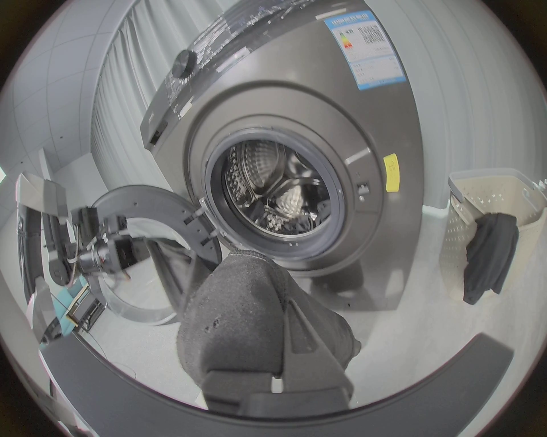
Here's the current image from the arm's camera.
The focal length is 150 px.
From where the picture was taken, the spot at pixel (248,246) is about 16.8 in away.
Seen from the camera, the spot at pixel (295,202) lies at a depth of 25.4 in.
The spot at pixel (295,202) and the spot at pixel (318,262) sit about 13.3 in from each other.
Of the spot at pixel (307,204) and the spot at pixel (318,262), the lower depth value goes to the spot at pixel (318,262).
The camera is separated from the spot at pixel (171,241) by 14.0 in.
